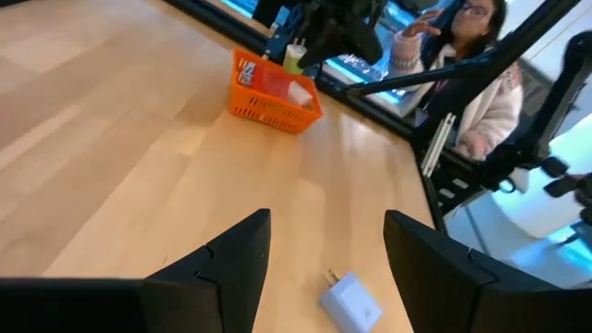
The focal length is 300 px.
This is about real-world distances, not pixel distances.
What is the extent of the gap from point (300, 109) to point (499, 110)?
1.229 meters

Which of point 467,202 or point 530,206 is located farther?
point 530,206

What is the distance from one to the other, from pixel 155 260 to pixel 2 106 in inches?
8.56

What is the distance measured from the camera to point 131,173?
318 millimetres

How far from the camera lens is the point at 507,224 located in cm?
301.5

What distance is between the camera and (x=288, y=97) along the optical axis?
51.6 centimetres

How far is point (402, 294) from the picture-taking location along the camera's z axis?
0.294 ft

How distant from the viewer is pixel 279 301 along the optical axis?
31.0 cm

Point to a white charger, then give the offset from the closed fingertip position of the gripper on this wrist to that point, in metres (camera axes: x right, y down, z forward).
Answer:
(350, 298), offset (0.045, 0.119, 0.211)

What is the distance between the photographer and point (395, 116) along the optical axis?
765 millimetres

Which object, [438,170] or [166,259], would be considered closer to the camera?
[166,259]

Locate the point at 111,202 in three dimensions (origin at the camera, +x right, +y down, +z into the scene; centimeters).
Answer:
(-18.1, 3.2, 28.7)

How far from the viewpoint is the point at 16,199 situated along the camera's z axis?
0.248m

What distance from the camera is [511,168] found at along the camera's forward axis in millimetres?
771

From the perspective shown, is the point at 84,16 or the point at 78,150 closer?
the point at 78,150

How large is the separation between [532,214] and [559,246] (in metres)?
0.562

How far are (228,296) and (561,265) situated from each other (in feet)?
13.189

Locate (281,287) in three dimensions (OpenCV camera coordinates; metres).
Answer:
(-0.019, 0.126, 0.321)
